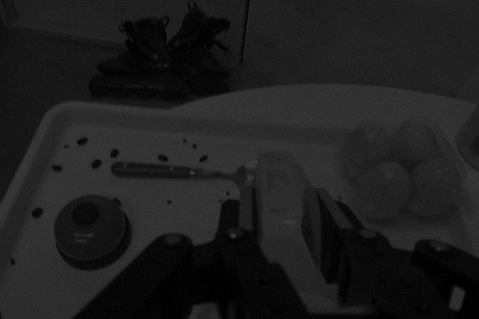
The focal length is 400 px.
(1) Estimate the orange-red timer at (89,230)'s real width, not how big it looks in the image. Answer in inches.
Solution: My estimate is 2.4 inches.
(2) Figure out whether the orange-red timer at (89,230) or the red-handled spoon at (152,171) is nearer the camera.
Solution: The nearer one is the orange-red timer.
